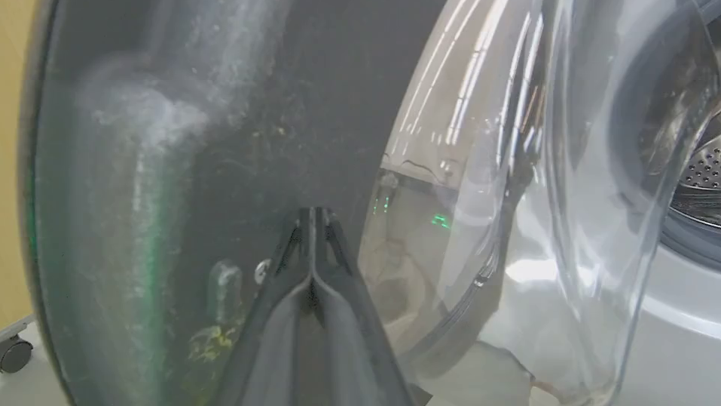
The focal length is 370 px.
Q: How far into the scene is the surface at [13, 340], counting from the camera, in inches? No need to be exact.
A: 22 in
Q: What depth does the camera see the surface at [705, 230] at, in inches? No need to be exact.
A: 17 in
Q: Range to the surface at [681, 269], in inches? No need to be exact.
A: 18 in
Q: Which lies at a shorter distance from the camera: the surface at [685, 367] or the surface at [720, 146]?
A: the surface at [720, 146]
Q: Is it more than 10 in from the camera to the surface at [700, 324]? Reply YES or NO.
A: YES
